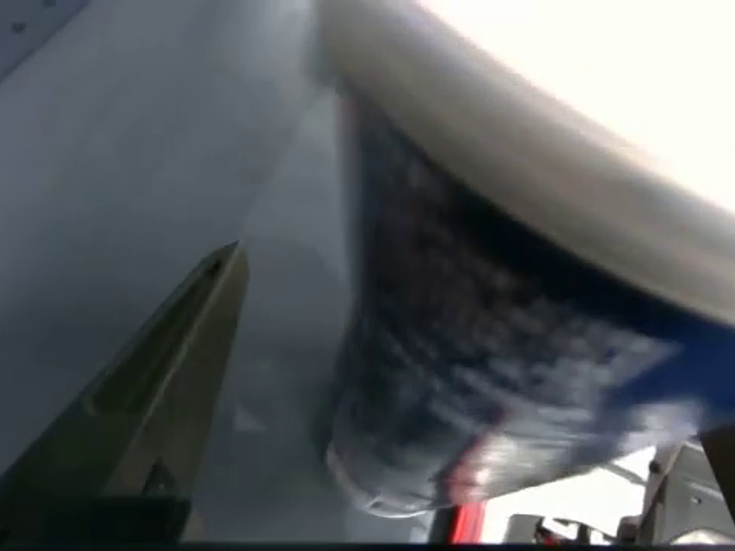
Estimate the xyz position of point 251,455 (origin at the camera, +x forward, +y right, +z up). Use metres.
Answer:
(0.205, -0.046, -0.073)

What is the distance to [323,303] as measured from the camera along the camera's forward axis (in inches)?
9.44

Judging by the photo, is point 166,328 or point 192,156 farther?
point 192,156

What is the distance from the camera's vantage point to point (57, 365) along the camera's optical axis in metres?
0.219

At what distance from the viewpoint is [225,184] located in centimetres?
27.0

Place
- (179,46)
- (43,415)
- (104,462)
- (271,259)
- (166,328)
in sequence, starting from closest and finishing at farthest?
(104,462), (166,328), (43,415), (271,259), (179,46)

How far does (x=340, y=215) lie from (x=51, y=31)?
210 millimetres

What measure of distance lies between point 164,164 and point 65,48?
0.366 ft

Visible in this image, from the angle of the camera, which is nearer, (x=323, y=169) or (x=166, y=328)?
(x=166, y=328)

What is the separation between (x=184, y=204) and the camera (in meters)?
0.262

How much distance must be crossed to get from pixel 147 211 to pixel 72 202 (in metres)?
0.035

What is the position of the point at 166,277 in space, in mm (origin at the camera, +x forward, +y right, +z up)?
(241, -93, -1)

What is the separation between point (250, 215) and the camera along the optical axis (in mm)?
262

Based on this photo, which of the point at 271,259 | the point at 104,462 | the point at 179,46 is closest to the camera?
the point at 104,462

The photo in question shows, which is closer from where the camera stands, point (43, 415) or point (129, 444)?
point (129, 444)

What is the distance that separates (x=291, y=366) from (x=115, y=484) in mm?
154

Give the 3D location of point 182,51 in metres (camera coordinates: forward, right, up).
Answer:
(0.320, -0.113, 0.138)

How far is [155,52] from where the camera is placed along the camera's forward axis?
31.7cm

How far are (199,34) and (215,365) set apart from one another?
291mm

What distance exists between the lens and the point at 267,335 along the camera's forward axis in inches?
9.07

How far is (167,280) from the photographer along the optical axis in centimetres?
24.1

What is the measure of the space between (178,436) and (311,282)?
0.517 ft

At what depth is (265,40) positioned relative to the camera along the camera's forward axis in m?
0.331
